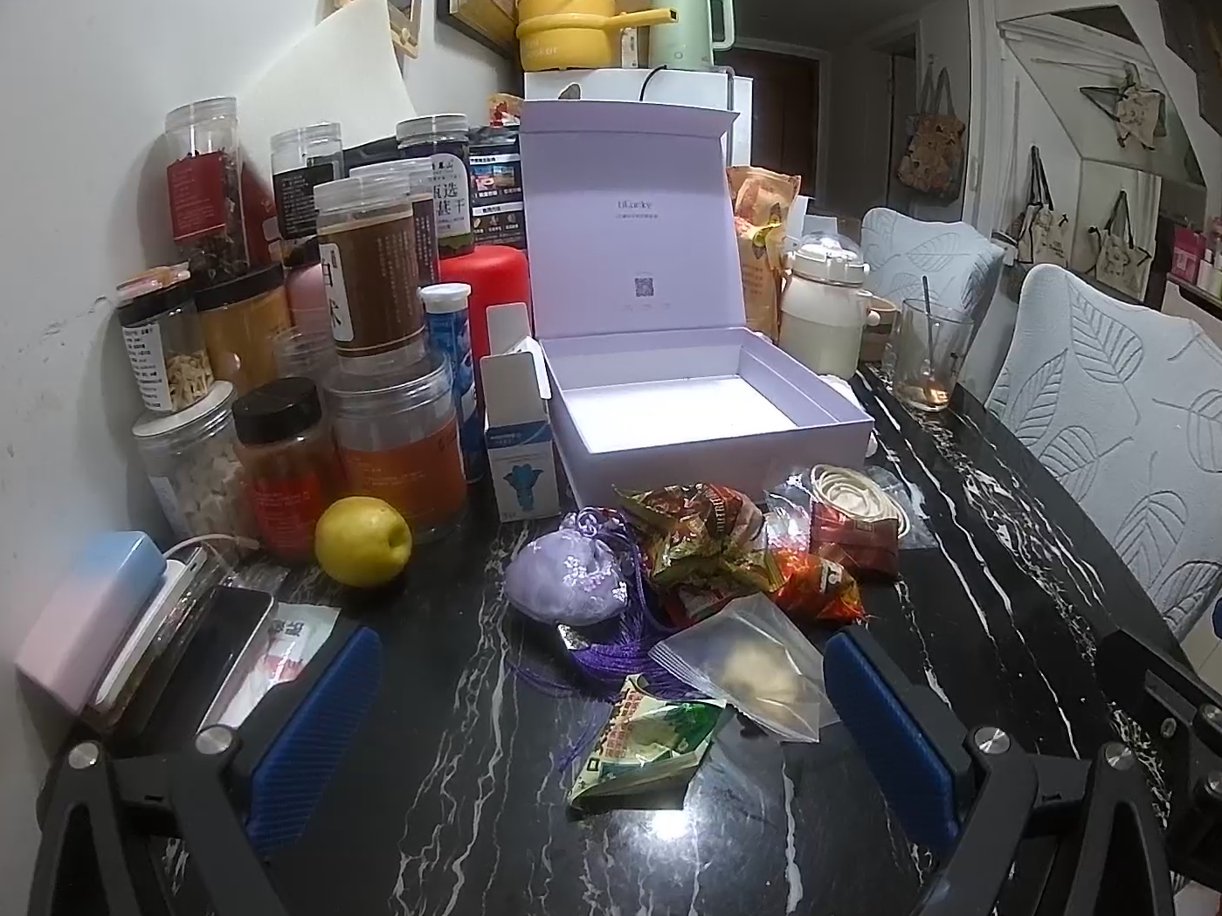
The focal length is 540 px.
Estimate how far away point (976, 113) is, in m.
1.309
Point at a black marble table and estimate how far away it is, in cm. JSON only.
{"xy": [776, 885], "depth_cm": 15.6}
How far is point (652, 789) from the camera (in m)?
0.200
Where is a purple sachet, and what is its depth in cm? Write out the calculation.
Location: (566, 579)
Edge pixels: (512, 604), (616, 560)
Span in pixels = √((616 - 512)² + (604 - 560)²) = 113 px
Physical span ≈ 5.9 cm
Depth = focal length × physical span / span in pixels = 540 × 5.9 / 113 = 28.2 cm
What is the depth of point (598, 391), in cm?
52.1
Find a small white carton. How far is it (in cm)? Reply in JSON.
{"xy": [518, 439], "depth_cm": 32.7}
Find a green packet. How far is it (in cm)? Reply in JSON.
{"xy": [649, 740], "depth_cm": 20.4}
